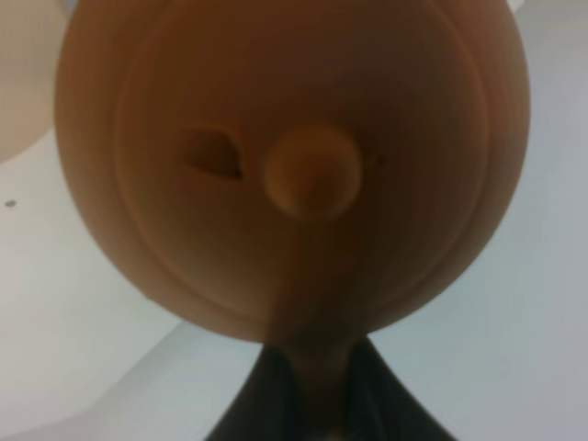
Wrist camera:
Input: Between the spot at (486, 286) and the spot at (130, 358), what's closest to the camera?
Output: The spot at (486, 286) is nearer the lens.
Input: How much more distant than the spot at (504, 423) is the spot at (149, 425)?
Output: My estimate is 2.0 inches.
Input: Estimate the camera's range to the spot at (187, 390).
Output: 14.4 inches.
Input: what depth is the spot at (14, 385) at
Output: About 14.3 inches.
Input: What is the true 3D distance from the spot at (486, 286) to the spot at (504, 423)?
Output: Looks like 3.2 inches.
